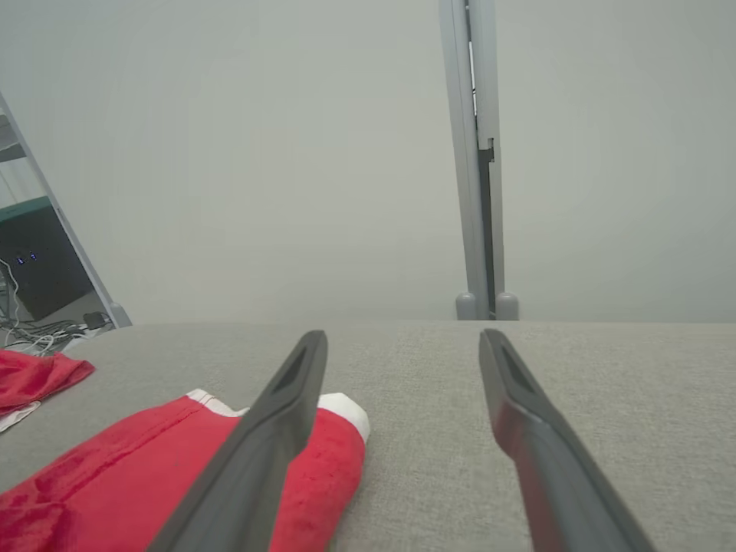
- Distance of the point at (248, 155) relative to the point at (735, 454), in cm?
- 78cm
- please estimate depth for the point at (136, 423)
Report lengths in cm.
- 24cm
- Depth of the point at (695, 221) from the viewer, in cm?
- 51cm
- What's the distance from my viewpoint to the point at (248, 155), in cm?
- 75cm
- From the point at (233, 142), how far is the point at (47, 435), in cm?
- 57cm
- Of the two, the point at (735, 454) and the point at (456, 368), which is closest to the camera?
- the point at (735, 454)
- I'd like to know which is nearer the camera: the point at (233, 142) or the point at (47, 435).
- the point at (47, 435)
